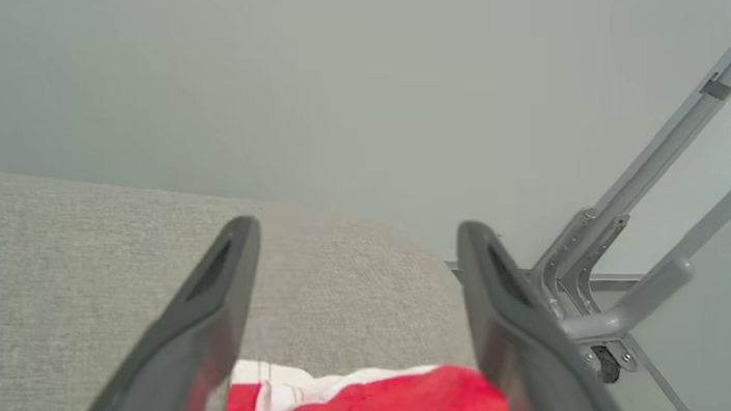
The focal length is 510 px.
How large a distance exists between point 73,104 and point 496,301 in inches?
21.95

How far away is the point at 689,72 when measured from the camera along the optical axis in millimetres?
709

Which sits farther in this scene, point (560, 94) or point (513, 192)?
point (513, 192)

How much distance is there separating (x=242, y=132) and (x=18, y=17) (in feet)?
0.775

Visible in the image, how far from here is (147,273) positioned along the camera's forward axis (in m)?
0.273

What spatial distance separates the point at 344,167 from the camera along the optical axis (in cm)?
66.0

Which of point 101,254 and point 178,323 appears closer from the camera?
point 178,323

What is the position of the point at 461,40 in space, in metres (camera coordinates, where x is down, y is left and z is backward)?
(-0.191, -0.112, -0.592)

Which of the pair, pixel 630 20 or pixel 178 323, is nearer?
pixel 178 323

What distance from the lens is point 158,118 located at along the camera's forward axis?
1.823 ft

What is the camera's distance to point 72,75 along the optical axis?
50.3cm

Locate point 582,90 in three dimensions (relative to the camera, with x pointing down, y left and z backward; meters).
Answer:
(-0.153, -0.289, -0.680)

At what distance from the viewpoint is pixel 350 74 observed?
0.582 m

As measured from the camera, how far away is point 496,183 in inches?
29.48

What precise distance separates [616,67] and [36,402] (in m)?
0.707

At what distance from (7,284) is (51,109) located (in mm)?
350

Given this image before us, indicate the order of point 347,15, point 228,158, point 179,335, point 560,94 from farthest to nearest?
point 560,94 > point 228,158 > point 347,15 > point 179,335

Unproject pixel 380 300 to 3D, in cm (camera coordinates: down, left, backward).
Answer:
(6.0, -0.9, -32.5)

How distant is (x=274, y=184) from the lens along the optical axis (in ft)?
2.124

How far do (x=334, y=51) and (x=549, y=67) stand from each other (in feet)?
0.910

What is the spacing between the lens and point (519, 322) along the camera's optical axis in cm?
8.0

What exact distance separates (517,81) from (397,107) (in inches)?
6.23

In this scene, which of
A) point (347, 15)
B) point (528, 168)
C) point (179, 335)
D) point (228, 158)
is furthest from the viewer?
point (528, 168)
